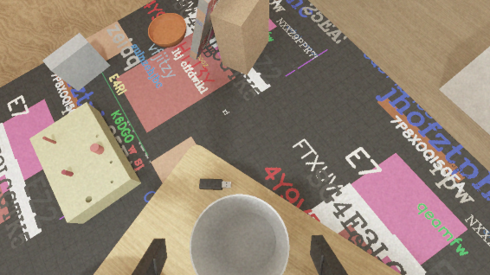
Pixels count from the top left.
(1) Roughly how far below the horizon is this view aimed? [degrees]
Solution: 67
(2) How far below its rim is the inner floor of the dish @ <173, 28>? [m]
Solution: 0.010
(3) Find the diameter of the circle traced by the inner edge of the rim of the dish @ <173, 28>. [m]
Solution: 0.062
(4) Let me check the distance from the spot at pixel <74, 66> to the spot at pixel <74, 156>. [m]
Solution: 0.146
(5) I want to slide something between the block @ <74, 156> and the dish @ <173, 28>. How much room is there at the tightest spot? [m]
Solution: 0.143
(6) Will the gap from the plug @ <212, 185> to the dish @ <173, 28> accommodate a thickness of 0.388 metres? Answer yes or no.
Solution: no
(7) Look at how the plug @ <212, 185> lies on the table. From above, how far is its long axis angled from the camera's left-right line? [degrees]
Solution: 3
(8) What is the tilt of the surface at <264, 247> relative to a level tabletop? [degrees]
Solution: 0
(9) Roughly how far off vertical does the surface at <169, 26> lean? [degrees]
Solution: 90
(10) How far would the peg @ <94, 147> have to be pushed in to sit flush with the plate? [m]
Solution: 0.012
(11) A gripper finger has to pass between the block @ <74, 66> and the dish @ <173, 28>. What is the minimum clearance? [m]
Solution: 0.081
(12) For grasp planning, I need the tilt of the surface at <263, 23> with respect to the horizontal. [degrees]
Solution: 90
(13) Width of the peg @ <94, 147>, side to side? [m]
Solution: 0.012
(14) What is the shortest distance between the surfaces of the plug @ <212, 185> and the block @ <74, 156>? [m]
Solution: 0.087
